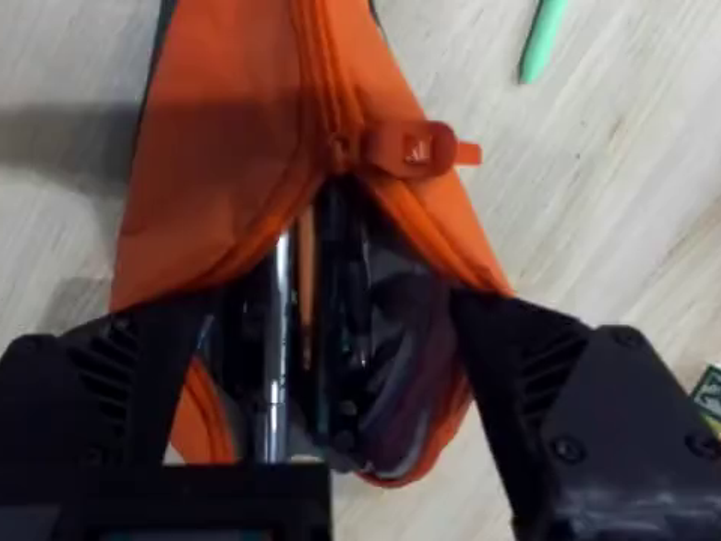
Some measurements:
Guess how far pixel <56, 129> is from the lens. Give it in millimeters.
209
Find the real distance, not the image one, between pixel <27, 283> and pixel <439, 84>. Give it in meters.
0.201
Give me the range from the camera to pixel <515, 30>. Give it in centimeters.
26.1
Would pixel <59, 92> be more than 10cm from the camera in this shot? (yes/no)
yes
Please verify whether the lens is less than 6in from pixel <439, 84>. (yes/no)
no
